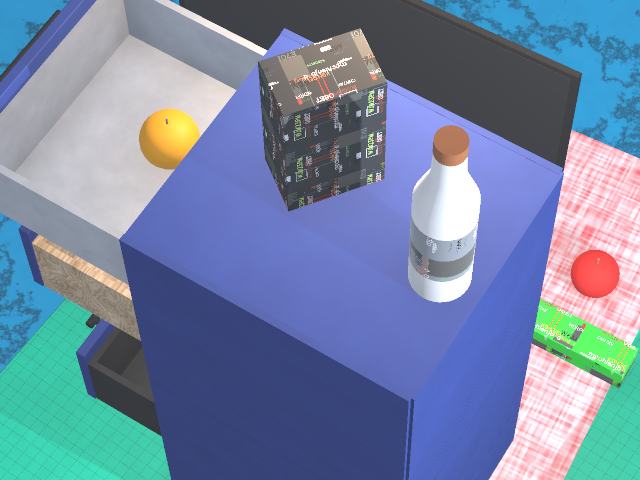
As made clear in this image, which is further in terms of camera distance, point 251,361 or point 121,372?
point 121,372

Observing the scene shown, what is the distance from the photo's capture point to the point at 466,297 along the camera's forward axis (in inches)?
67.97

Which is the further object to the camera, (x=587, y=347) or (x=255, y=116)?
(x=587, y=347)

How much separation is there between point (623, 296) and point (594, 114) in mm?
1185

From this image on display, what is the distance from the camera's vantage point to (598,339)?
7.790ft

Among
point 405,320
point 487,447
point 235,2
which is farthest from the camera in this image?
point 235,2

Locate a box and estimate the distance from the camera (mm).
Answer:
(583,344), 2371 mm

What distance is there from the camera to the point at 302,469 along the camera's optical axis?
197.7 cm

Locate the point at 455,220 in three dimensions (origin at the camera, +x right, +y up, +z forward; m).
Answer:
(0.117, 0.017, 1.600)

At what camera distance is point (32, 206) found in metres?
1.861

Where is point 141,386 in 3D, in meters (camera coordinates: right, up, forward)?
(-0.216, -0.177, 2.240)

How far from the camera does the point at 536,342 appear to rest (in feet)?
7.888

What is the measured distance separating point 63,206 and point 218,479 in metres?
0.488

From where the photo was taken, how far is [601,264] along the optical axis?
2.405 metres

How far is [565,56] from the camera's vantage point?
365.1 centimetres

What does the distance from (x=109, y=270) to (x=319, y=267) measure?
253 mm

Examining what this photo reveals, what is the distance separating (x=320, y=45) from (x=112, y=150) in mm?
372

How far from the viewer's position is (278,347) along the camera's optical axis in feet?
5.735
